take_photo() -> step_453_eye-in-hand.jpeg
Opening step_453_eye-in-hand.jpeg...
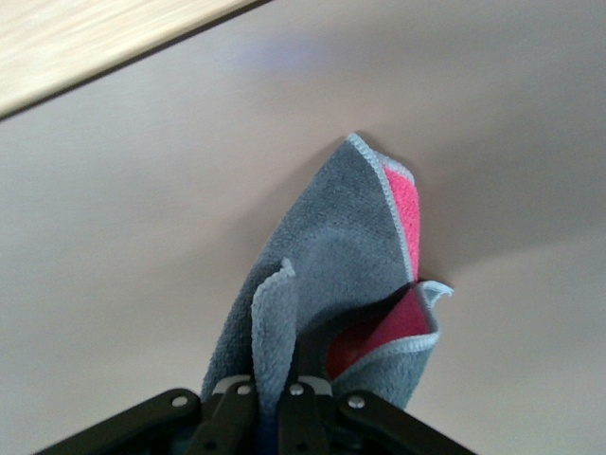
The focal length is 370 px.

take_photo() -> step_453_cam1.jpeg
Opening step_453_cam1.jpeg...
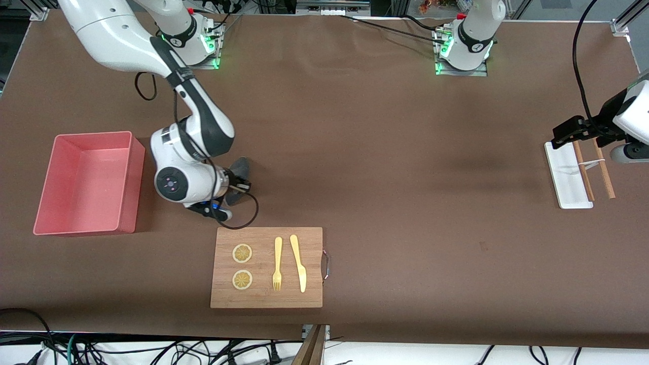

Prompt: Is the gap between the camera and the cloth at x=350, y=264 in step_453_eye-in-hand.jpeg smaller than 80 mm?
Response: No

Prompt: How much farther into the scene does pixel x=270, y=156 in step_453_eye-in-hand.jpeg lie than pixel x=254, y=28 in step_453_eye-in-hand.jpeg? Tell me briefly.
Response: Estimated 28 mm.

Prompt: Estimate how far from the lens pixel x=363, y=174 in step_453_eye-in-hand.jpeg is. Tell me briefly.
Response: Approximately 184 mm.

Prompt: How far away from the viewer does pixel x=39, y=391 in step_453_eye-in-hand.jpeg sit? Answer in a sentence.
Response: I'd say 278 mm.

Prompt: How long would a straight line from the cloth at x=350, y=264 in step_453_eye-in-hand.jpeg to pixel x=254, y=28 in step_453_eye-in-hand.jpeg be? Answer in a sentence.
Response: The distance is about 122 mm.

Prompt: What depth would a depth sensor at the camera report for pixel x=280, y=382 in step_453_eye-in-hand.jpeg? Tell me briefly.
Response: Close to 125 mm.

